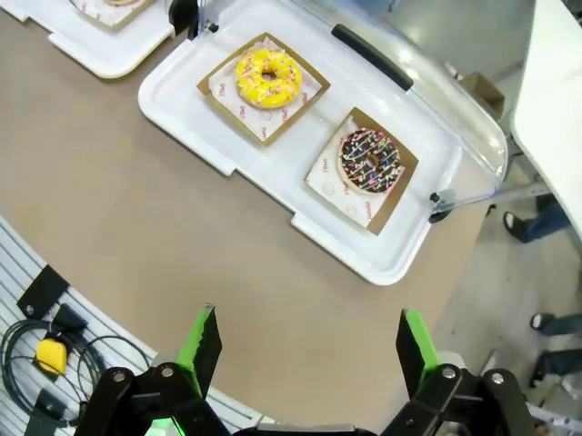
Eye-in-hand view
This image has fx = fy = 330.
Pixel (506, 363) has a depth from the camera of 170.5 cm.
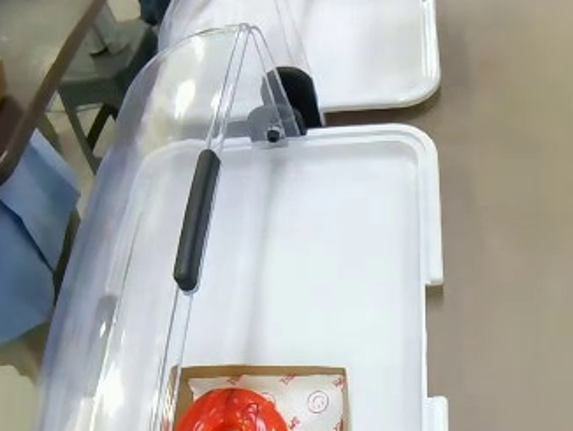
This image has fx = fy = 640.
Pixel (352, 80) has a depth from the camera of 69.1 cm.
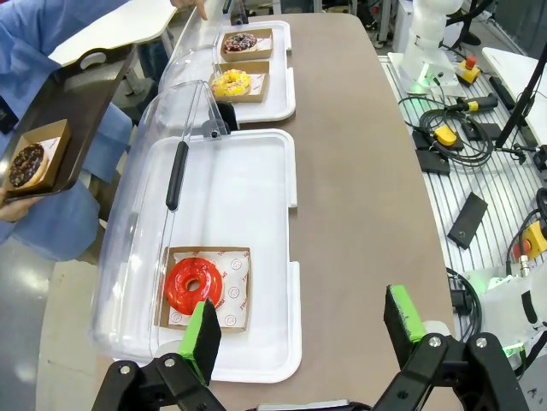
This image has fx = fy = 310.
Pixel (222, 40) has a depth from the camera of 78.4 cm.
